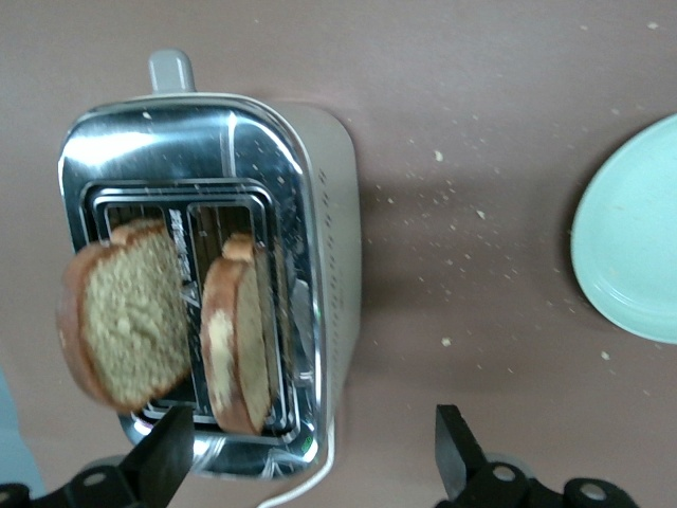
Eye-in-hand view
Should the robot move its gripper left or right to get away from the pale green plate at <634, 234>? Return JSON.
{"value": "left"}

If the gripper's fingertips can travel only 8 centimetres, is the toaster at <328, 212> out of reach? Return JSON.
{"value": true}

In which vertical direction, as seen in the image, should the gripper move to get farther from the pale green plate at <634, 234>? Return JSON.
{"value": "down"}

